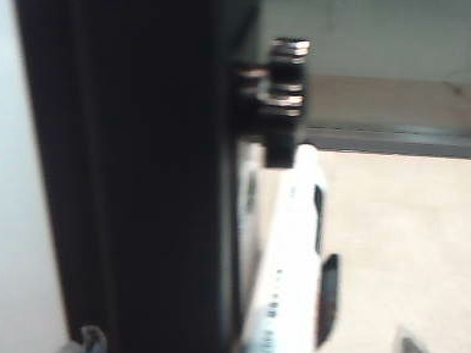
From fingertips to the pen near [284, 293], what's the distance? About 0.6 inches.
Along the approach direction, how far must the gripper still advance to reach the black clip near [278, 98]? About 0.6 inches.
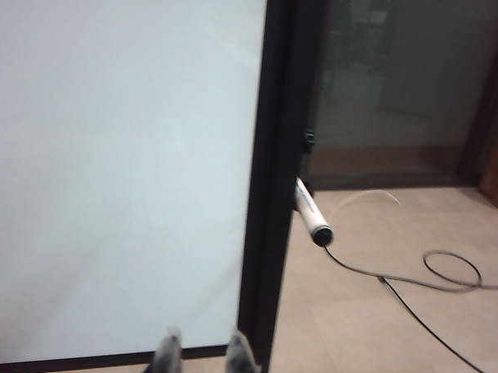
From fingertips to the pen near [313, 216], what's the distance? About 7.7 inches.
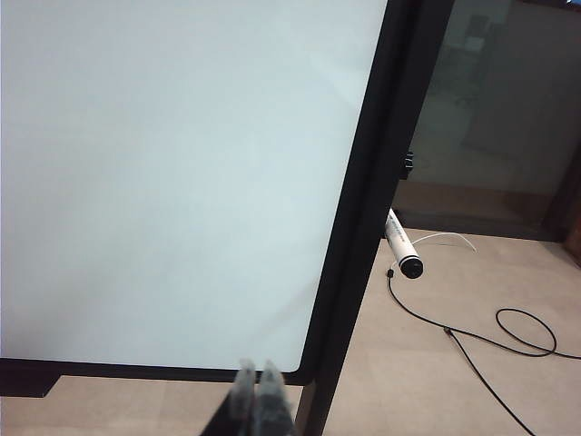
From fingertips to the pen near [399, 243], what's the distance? About 8.6 inches.
